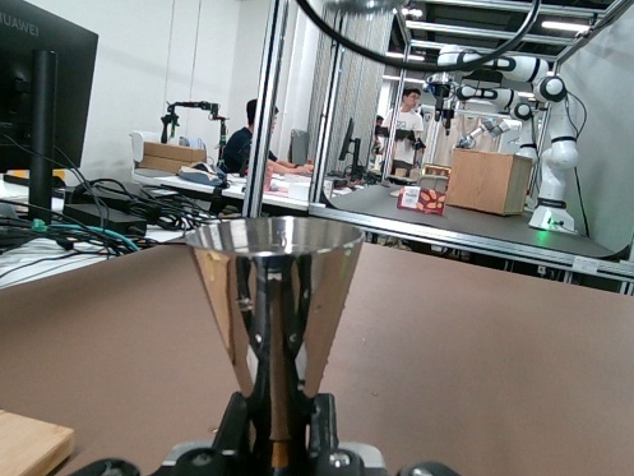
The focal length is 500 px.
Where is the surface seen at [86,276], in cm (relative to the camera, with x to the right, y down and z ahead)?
(-34.3, 5.7, 72.8)

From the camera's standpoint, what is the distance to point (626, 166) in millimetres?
2006

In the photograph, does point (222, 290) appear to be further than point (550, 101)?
No

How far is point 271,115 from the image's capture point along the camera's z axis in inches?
52.65

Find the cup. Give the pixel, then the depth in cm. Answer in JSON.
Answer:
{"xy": [274, 289], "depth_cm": 10.7}

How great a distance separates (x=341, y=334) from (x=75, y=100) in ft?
2.804

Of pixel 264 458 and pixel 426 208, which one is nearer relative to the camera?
pixel 264 458

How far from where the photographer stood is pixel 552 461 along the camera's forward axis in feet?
1.426

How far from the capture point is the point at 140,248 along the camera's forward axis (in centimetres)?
95.5

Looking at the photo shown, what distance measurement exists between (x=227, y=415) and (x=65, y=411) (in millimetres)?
316

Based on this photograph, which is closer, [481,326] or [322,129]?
[481,326]

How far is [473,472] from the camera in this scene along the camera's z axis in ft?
1.313

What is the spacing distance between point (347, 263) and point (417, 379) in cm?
47.6

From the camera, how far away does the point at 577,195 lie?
8.153 ft

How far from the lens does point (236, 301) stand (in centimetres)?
11.1

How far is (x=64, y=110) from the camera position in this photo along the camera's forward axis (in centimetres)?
107.2

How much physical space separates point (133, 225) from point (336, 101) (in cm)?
119.5

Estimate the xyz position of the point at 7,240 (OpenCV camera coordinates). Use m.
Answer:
(-0.480, 0.004, 0.755)
